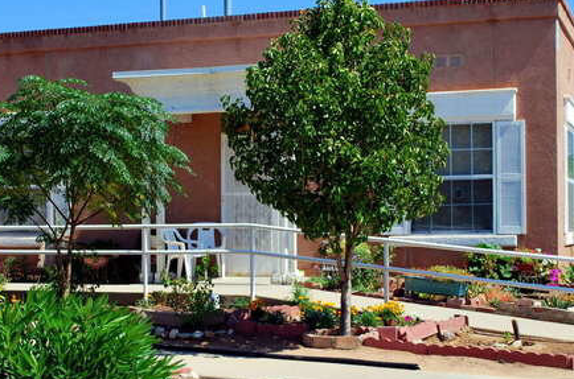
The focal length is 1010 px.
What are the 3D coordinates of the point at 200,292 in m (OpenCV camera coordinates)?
(-1.12, 1.34, 13.06)

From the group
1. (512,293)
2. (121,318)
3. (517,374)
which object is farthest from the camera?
(512,293)

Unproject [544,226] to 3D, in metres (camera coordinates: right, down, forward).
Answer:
(4.16, 0.60, 16.47)

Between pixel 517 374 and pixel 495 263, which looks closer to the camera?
pixel 517 374

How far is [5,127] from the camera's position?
41.6 ft

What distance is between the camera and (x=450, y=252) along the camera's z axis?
16719mm

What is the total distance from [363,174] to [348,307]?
1.66m

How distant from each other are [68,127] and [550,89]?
822 centimetres

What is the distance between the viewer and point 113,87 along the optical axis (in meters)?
18.5

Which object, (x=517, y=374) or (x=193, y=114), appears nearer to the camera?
(x=517, y=374)

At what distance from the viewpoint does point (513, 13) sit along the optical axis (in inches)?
653

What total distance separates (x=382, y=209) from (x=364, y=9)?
7.65 feet

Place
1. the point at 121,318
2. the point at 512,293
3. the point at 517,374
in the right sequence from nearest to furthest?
the point at 121,318, the point at 517,374, the point at 512,293

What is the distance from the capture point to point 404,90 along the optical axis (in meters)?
11.8

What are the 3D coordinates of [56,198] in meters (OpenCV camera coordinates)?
(-4.11, 0.16, 17.94)

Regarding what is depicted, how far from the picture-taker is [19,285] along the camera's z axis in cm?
1598

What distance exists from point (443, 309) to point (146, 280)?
13.8ft

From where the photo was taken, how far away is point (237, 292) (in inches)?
580

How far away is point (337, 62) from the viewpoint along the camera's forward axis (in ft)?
38.0

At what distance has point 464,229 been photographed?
17.0 metres

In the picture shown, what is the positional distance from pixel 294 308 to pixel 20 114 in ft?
14.1

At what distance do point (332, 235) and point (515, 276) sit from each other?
4.71m

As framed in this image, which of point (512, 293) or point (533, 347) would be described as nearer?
point (533, 347)
